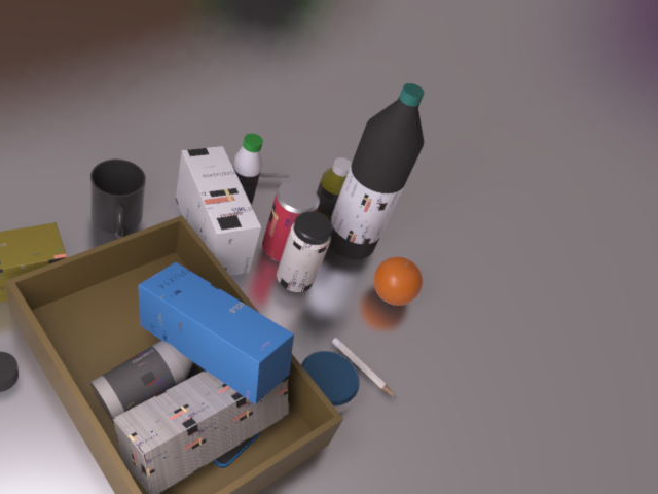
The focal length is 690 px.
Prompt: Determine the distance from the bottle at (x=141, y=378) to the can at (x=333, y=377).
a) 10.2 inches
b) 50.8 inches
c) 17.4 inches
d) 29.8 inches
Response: a

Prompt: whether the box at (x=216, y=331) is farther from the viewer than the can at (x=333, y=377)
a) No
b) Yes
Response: a

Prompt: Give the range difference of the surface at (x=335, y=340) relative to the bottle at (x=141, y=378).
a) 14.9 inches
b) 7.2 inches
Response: b

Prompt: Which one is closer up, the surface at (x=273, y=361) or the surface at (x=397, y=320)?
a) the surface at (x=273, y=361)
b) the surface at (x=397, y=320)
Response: a

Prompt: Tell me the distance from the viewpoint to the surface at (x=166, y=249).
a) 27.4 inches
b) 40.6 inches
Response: b

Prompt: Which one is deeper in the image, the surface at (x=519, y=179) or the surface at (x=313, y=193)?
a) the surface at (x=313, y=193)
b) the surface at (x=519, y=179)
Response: b

